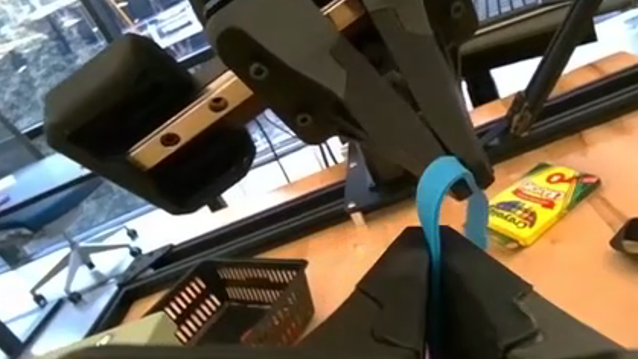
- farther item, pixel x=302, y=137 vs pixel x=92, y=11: pixel x=92, y=11
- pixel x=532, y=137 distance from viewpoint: 513 millimeters
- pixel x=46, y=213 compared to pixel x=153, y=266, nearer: pixel x=153, y=266
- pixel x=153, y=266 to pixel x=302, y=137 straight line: 549 millimeters
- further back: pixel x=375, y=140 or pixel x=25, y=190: pixel x=25, y=190
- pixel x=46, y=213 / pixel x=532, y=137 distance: 2740 millimeters
